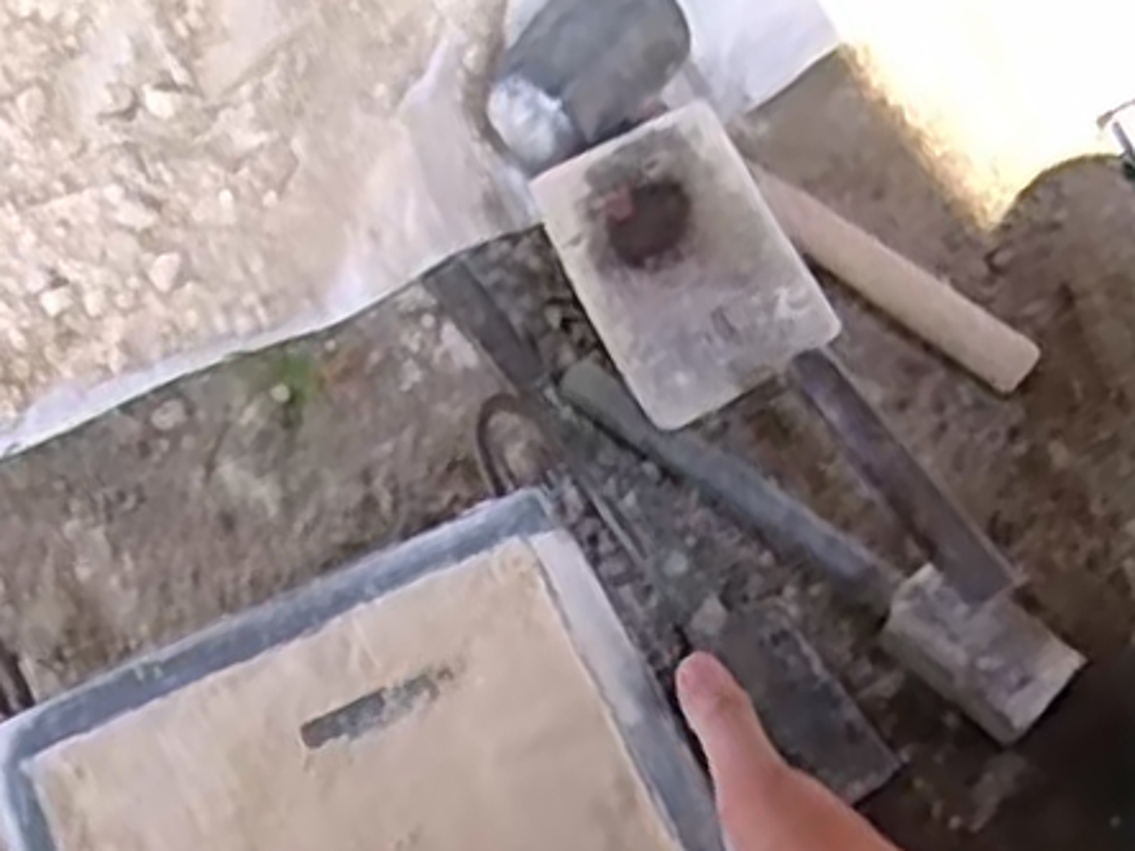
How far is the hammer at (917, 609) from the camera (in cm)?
72.6
